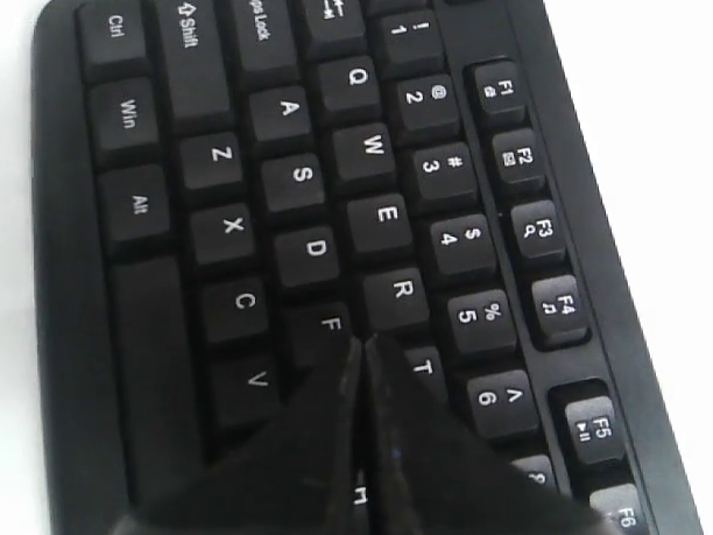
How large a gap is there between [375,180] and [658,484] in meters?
0.10

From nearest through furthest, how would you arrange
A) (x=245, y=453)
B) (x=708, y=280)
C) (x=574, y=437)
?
(x=245, y=453) → (x=574, y=437) → (x=708, y=280)

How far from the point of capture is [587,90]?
0.557 ft

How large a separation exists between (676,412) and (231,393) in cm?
11.6

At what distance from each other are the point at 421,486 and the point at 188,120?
0.11 meters

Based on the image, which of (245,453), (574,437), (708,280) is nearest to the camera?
(245,453)

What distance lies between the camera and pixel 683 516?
13.2 cm

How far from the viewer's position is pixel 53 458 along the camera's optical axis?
13.5 cm

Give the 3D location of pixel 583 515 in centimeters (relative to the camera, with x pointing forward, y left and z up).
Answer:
(5.6, -2.2, -2.4)

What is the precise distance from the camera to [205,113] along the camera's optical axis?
145mm

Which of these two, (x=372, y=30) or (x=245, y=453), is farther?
(x=372, y=30)

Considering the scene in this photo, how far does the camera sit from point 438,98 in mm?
147

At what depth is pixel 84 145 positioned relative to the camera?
0.15m

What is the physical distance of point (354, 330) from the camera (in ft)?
0.45

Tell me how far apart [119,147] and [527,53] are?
0.11 metres

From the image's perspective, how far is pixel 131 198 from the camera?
0.14 meters

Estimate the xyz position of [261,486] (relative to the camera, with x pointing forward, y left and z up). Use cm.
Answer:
(6.2, 1.0, -2.3)

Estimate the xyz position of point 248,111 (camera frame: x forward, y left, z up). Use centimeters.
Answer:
(14.6, 2.8, 4.0)

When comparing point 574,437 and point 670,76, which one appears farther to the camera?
point 670,76

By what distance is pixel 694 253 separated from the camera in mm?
162

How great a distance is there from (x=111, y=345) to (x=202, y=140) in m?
0.05

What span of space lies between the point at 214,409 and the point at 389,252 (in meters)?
0.06

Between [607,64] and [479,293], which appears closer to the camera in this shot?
[479,293]
